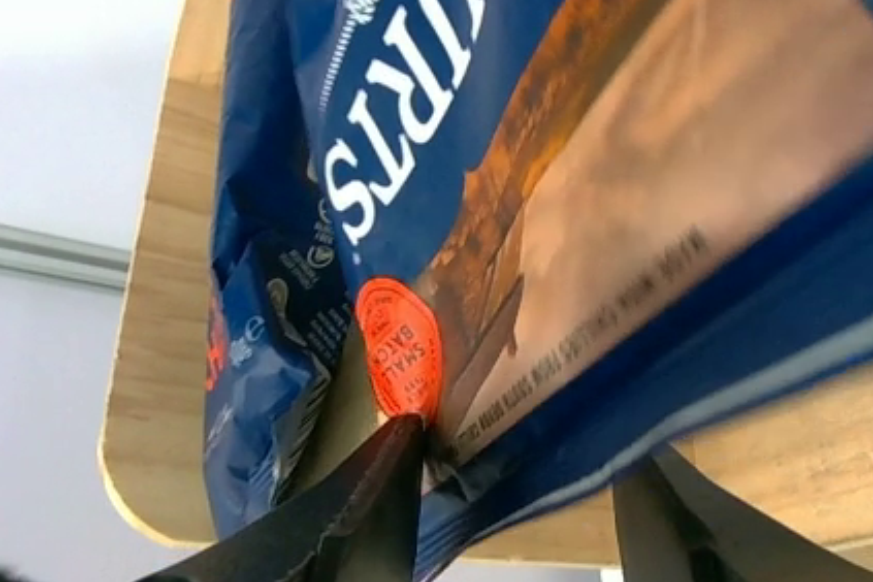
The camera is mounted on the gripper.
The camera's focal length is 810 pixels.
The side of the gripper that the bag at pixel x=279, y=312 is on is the left.
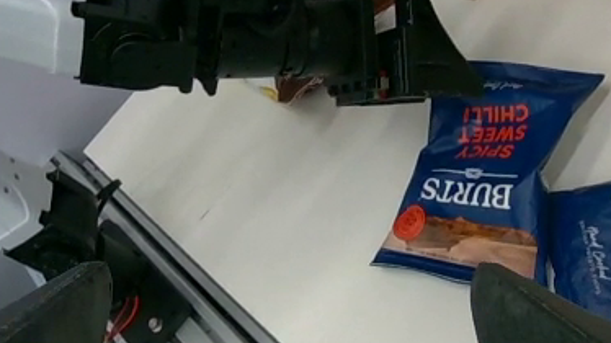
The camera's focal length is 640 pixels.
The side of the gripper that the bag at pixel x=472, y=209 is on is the right.
